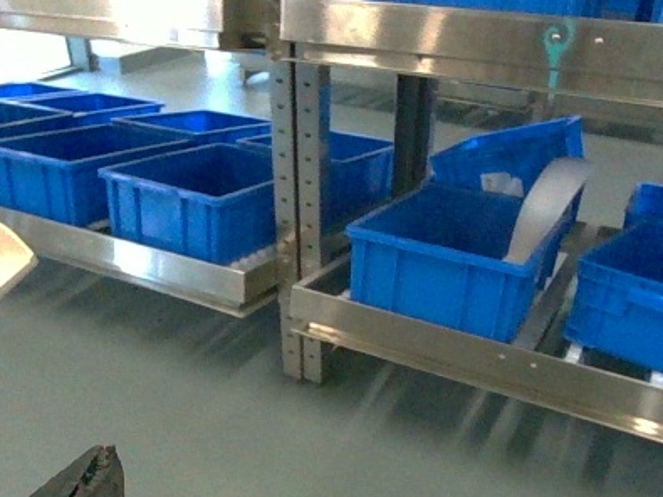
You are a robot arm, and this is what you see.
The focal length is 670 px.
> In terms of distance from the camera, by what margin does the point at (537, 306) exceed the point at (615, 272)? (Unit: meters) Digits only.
0.18
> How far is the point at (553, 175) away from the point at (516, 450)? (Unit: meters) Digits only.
0.64
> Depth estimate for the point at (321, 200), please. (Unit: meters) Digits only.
1.46
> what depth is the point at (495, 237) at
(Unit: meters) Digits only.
1.66
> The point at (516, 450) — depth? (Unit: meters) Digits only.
1.48
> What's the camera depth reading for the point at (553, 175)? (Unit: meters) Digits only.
1.58
